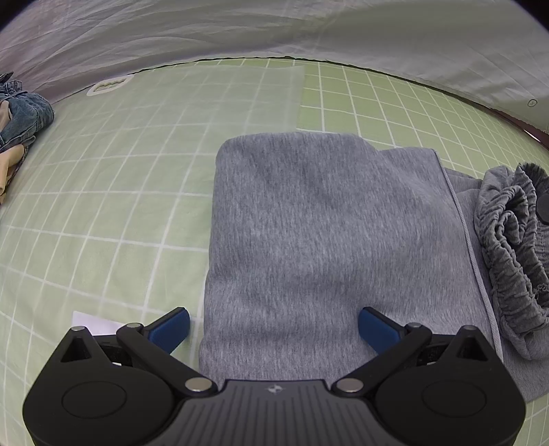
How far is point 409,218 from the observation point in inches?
5.66

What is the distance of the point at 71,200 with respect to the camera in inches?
7.38

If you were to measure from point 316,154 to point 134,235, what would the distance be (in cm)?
14.1

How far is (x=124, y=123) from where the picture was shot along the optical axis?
239 millimetres

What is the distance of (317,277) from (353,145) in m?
0.094

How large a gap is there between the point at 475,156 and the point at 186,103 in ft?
1.211

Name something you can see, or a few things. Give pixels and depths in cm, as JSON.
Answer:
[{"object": "green checked sheet", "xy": [103, 213], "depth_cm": 18.1}, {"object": "translucent plastic sheet", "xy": [223, 100], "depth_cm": 25.4}, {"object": "folded grey sweatpants", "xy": [309, 223], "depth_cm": 14.7}]

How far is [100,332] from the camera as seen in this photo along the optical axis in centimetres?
13.6

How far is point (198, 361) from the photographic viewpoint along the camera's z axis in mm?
128

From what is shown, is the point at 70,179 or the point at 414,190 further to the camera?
the point at 70,179

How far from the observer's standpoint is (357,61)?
318mm

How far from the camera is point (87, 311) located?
14.3 centimetres

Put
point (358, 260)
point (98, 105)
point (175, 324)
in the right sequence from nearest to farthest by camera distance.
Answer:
point (175, 324), point (358, 260), point (98, 105)

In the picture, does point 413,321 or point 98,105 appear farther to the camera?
point 98,105

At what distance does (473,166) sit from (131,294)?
0.372 metres

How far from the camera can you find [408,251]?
14.0cm

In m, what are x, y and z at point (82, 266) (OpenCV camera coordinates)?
(-0.149, 0.013, 0.158)

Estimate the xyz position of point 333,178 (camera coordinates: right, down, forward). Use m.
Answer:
(0.037, -0.044, 0.152)
